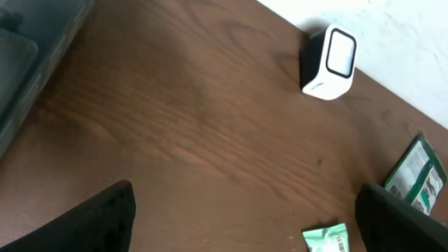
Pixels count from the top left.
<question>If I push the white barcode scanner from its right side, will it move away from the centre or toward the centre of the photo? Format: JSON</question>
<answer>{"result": "toward the centre"}</answer>
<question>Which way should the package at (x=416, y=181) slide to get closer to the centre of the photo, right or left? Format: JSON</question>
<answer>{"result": "left"}</answer>
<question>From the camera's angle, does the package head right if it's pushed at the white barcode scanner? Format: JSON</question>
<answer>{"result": "no"}</answer>
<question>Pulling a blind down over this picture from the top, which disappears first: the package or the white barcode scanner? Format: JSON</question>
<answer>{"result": "the white barcode scanner"}</answer>
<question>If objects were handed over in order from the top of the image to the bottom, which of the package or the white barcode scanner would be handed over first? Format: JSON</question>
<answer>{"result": "the white barcode scanner"}</answer>
